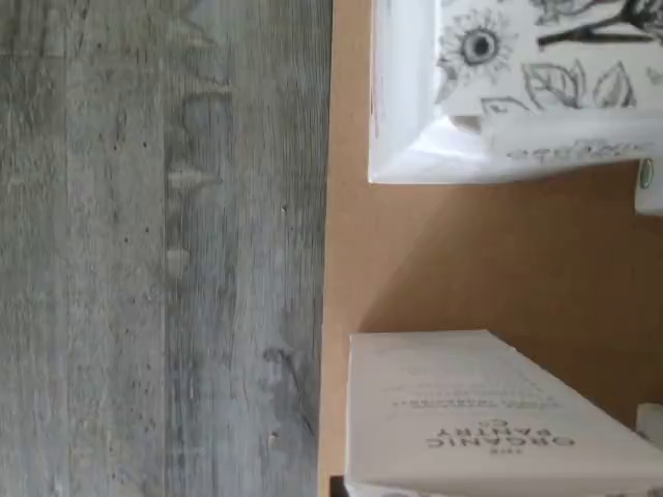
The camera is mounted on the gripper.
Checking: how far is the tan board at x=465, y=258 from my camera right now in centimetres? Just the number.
29.7
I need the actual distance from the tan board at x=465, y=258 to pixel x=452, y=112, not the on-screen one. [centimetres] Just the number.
19.0
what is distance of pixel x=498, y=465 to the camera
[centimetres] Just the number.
12.6
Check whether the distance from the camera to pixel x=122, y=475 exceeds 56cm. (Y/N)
N
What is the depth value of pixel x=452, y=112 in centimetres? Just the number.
11.2
